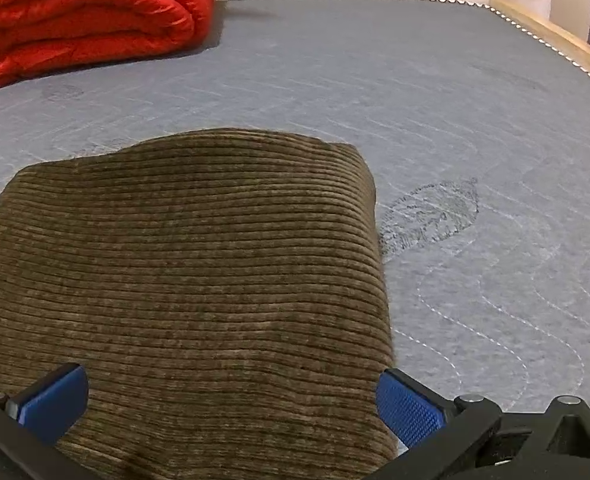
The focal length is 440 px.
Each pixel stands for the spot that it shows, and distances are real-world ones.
[request] What distance is there between pixel column 24, row 288 and pixel column 419, row 396? Round it.
[reply] Looks like 10 inches.
[request] What is the distance between pixel column 4, row 257 and pixel column 381, row 229, measured point to point? Round it.
[reply] They're about 12 inches apart.
[request] Determine the distance from pixel column 442, row 0 to pixel column 37, row 310. Round it.
[reply] Estimated: 56 inches.
[request] For this image, is the camera closer to pixel column 4, row 257 or not, when compared with pixel column 442, row 0? (yes/no)
[reply] yes
[request] Pixel column 422, row 85 is how far from the camera? Round it.
[reply] I'd estimate 26 inches.
[request] Which is the more faraway one, pixel column 419, row 396 or pixel column 37, row 310?
[reply] Looks like pixel column 37, row 310.
[request] For pixel column 381, row 229 and pixel column 24, row 288, which is farther from the camera?
[reply] Pixel column 381, row 229 is further away.
